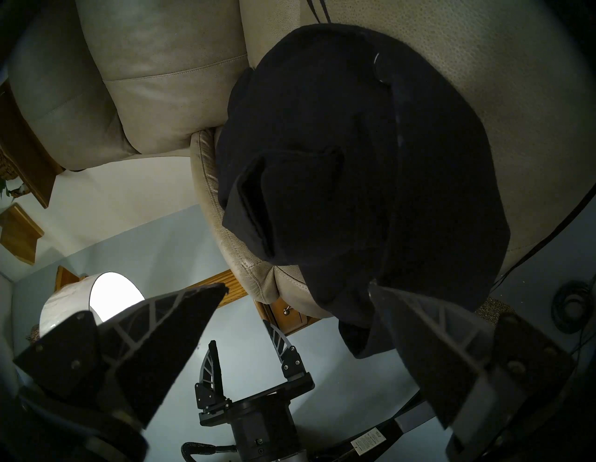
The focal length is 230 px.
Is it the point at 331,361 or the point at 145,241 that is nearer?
the point at 331,361

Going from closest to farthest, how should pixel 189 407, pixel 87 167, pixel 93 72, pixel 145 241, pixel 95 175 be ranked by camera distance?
1. pixel 93 72
2. pixel 87 167
3. pixel 189 407
4. pixel 95 175
5. pixel 145 241

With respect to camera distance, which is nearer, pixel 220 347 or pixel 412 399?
pixel 412 399

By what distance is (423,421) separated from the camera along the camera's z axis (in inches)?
25.96

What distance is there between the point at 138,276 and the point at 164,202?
0.494m

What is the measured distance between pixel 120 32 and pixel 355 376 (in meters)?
1.399

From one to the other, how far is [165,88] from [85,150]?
0.343 metres

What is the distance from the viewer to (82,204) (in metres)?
1.145

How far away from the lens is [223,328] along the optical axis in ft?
3.604

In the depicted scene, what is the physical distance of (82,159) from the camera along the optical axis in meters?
0.560

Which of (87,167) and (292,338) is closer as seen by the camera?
(87,167)

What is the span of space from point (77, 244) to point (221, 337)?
123.3 cm

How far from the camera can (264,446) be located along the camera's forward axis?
0.195 meters

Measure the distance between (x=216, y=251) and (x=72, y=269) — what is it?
1.057 meters

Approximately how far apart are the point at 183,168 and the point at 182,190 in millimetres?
177

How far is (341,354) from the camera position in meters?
1.035

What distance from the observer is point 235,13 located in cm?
35.4

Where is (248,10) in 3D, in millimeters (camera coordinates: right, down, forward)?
(-69, -324, 286)

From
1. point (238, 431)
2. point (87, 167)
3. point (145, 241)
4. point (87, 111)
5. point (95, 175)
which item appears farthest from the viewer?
point (145, 241)

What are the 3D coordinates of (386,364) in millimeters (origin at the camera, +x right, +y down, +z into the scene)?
(439, 661, 1003)

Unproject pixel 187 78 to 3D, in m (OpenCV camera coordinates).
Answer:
(-0.221, -0.304, 0.424)

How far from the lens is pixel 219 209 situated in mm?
400

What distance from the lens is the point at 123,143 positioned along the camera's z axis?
0.571 m
